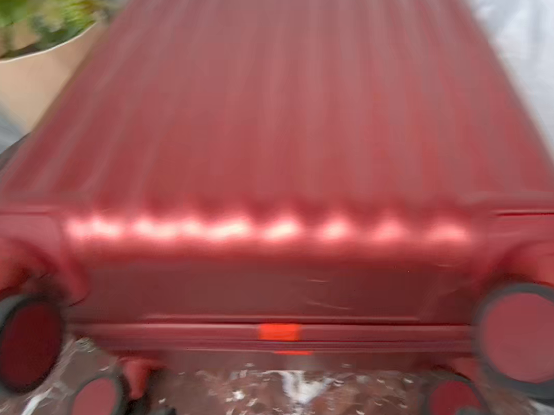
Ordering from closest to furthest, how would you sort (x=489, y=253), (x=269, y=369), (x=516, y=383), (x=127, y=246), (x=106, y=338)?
1. (x=516, y=383)
2. (x=489, y=253)
3. (x=127, y=246)
4. (x=106, y=338)
5. (x=269, y=369)

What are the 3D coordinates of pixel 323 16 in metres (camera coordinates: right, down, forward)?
(0.047, -0.173, 0.342)

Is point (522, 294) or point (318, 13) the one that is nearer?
point (522, 294)

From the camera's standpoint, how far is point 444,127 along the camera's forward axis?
231 millimetres

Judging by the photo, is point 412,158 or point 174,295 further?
point 174,295

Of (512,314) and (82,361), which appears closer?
(512,314)

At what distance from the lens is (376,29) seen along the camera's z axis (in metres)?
0.32

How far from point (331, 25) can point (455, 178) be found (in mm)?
199

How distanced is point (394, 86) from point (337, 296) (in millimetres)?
155

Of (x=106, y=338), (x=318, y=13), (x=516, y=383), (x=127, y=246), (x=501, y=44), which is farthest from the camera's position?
(x=501, y=44)

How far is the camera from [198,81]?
287 mm

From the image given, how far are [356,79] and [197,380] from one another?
12.92 inches

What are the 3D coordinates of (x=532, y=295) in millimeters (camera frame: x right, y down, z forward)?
(136, 44, 170)

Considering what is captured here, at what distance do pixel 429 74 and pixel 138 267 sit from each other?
0.25 metres

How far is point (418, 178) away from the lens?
0.21m

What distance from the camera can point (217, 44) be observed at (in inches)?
12.65

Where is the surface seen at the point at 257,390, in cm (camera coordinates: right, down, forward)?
(-1.9, 18.4, 36.9)

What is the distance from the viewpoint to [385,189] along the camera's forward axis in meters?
0.20

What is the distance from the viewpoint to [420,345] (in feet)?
0.88

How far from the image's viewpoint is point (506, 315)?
0.17 meters

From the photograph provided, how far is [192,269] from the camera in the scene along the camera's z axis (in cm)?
22.0

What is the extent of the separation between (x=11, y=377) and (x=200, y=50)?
25.8cm

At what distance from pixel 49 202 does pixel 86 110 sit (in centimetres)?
8.3
